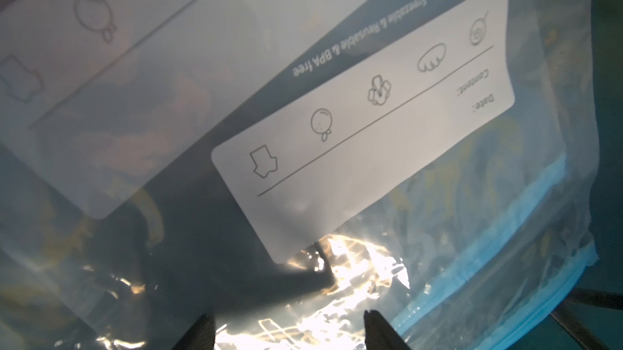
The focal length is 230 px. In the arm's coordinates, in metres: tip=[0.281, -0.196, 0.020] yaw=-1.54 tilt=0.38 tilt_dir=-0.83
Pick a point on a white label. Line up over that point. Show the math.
White label: pixel (320, 159)
Spot straight below the gripper: (286, 302)
Offset right in the image: about 0.014 m
Offset up in the image: about 0.058 m
Image right, in the arm's axes = (cos(yaw), sin(yaw)) = (cos(-1.54), sin(-1.54)) = (0.031, -1.000)
Image up, in the arm's axes = (-sin(yaw), cos(yaw)) = (1.000, 0.031)
Move = offset right * image right + offset up * image up = 0.014 * (0.031, -1.000) + 0.058 * (1.000, 0.031) = (0.058, -0.012) m
New position = tip + move = (0.281, -0.196) + (0.058, -0.012) = (0.339, -0.208) m
Length of the move = sqrt(0.058^2 + (-0.012)^2) = 0.059 m
Lined up to begin with (within 0.02 m)? 0.059 >= 0.02, so no
